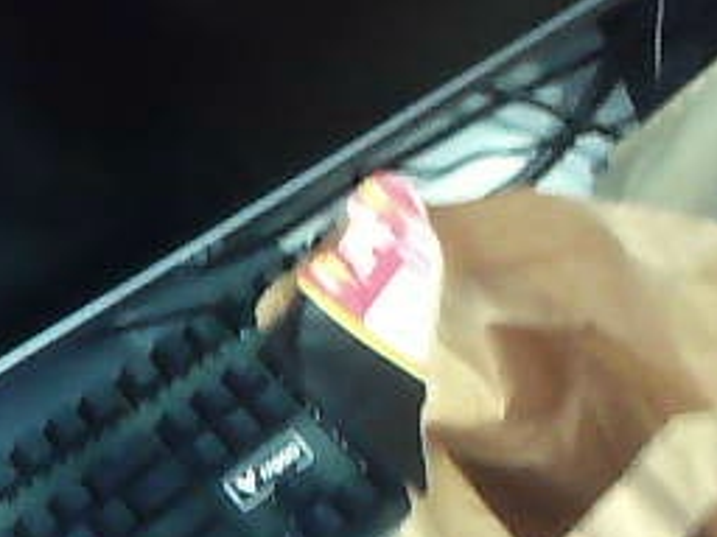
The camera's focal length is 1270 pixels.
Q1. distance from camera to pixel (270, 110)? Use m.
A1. 0.487 metres

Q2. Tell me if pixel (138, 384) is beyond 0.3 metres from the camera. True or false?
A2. true

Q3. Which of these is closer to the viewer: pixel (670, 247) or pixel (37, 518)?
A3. pixel (670, 247)

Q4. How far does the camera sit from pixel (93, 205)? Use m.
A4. 0.444 metres

